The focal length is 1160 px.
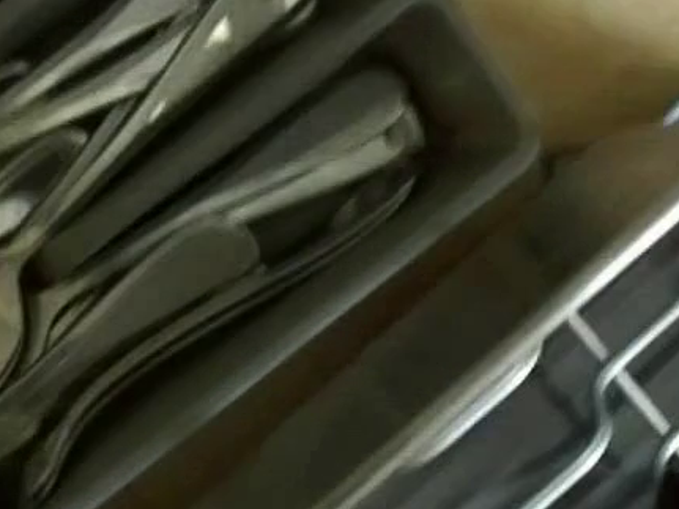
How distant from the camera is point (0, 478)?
0.14 m

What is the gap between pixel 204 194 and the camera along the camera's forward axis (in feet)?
1.16

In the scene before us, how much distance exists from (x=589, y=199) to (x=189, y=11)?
0.13 m

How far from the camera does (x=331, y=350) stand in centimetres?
34.7

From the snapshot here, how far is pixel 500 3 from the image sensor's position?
1.289 feet

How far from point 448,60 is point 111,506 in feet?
0.53

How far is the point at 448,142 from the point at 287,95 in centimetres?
5.3

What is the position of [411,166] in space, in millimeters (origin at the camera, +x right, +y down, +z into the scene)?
(21, -27, 372)

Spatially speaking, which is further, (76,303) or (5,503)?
(76,303)

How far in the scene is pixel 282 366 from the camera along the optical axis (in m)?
0.34

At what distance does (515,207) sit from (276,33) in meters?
0.09

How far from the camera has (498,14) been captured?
39.3cm

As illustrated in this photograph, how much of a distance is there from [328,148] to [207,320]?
66 mm

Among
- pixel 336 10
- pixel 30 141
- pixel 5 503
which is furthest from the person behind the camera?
pixel 336 10

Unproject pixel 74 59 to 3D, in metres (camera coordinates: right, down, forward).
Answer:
(-0.077, -0.057, 0.336)

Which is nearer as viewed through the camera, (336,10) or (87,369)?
(87,369)

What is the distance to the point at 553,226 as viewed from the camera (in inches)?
12.17

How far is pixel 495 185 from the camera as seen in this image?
348 millimetres

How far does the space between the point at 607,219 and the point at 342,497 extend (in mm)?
90

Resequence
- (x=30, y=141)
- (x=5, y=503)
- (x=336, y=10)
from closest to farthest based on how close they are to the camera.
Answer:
(x=5, y=503)
(x=30, y=141)
(x=336, y=10)

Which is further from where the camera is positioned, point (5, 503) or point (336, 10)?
point (336, 10)

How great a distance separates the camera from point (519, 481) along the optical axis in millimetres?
349

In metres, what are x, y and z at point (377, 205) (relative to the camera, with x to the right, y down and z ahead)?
(0.010, -0.014, 0.363)
